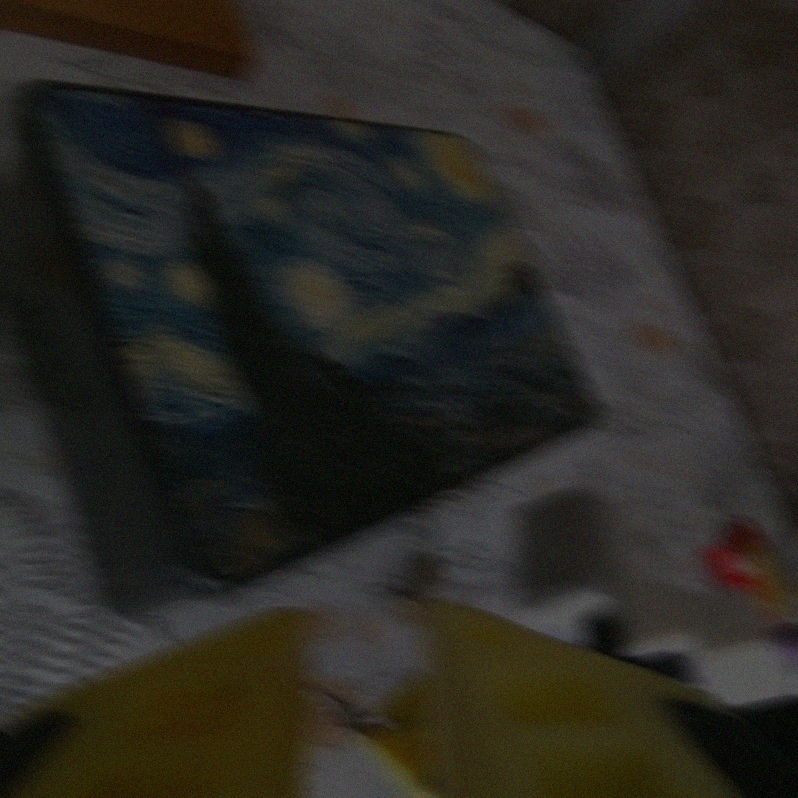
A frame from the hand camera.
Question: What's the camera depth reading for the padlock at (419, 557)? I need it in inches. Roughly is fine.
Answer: 12

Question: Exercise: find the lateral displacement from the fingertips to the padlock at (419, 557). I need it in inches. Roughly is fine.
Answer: 1 right

